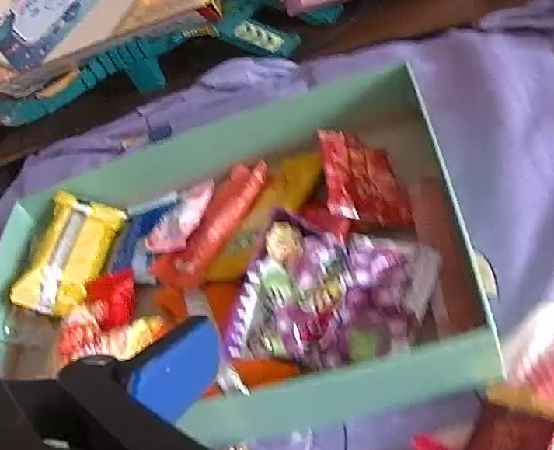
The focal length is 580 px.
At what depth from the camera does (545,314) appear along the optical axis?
0.298 metres

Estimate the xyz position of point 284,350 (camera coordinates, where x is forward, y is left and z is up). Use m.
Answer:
(0.325, -0.003, -0.071)

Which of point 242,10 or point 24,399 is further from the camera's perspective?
point 242,10

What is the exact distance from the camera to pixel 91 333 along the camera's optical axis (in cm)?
36.8

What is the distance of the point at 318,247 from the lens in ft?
1.086

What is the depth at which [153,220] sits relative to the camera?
477 mm

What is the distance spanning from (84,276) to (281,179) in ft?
0.594

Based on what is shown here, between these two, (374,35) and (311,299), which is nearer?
(311,299)

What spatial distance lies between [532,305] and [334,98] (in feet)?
0.729

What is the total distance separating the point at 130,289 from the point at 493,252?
26.4 centimetres

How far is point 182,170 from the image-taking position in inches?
19.27

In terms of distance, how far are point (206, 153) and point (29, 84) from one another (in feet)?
1.114

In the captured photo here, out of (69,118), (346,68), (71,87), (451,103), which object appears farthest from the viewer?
(69,118)

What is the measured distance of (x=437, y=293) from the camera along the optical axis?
1.047 ft

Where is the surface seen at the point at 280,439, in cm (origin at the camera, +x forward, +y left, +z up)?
(32.1, 0.2, -12.4)

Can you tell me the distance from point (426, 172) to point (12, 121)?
52.1cm

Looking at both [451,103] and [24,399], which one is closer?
[24,399]

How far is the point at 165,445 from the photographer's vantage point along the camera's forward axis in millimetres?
70

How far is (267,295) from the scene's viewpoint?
1.089 ft

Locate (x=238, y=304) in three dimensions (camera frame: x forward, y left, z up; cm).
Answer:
(33.9, 2.4, -4.6)

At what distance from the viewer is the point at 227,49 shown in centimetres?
62.6

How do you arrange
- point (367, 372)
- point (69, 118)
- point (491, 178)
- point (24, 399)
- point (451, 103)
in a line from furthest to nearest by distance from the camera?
point (69, 118) > point (451, 103) > point (491, 178) > point (367, 372) > point (24, 399)

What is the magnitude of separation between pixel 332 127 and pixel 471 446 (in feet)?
0.913
